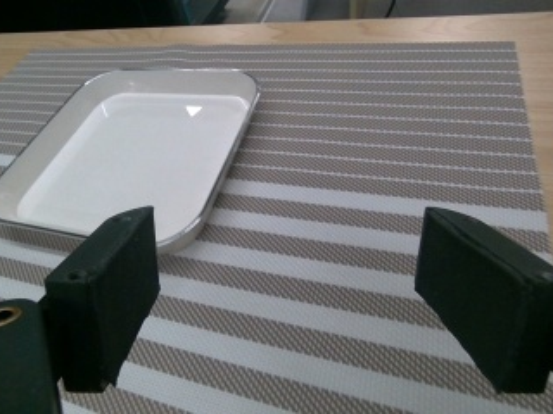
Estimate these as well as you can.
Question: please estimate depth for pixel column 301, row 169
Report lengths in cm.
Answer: About 22.4 cm

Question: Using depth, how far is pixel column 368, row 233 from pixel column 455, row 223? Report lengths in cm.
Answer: About 10.5 cm

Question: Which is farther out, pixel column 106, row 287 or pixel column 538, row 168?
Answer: Pixel column 538, row 168

